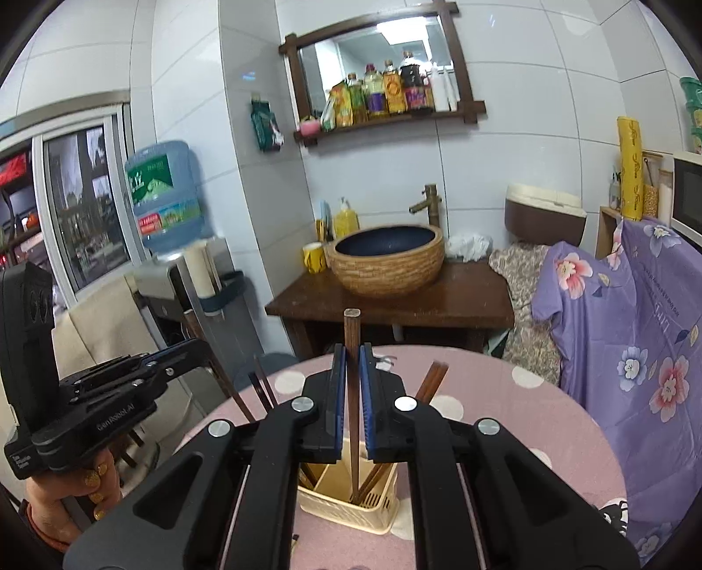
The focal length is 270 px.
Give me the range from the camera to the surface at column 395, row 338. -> 1055 mm.
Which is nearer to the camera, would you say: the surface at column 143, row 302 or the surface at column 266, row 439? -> The surface at column 266, row 439.
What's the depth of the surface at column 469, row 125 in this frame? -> 809 mm.
